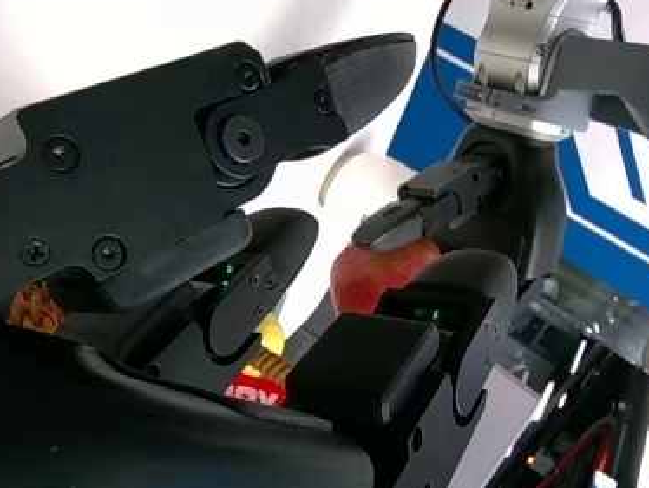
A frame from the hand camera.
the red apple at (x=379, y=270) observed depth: 0.4 m
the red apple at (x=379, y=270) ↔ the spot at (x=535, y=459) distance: 4.9 m
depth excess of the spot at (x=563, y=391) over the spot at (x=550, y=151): 4.4 m
